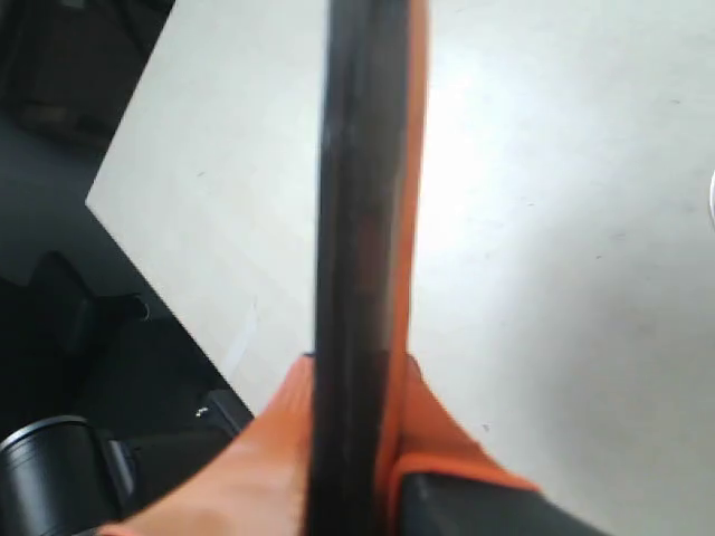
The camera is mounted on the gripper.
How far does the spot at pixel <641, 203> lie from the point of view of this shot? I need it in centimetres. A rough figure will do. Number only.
31
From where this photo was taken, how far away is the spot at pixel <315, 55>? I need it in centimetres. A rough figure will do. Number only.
51
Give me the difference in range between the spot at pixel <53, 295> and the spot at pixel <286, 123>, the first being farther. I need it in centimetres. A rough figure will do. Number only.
45
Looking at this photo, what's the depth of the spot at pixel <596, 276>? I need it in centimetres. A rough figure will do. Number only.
32
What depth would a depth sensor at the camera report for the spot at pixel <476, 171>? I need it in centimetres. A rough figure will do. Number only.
38
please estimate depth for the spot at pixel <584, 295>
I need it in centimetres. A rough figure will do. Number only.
32
